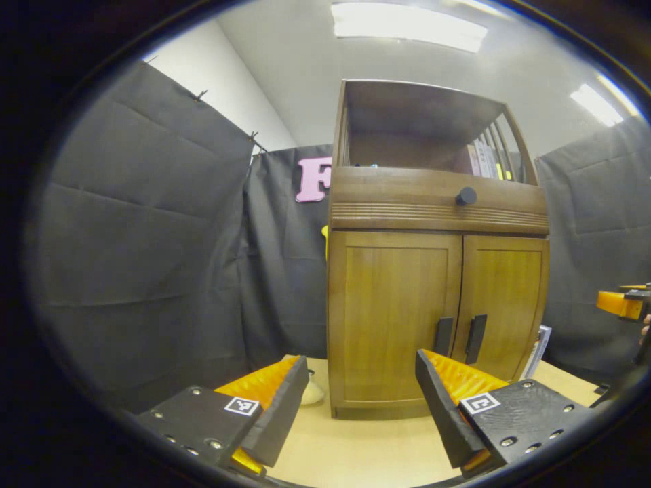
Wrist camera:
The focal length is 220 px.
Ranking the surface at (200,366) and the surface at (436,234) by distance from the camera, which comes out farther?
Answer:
the surface at (200,366)
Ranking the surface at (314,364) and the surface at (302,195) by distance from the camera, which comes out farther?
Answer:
the surface at (302,195)
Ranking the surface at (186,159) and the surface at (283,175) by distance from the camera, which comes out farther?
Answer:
the surface at (283,175)
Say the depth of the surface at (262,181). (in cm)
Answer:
roughly 133.4cm
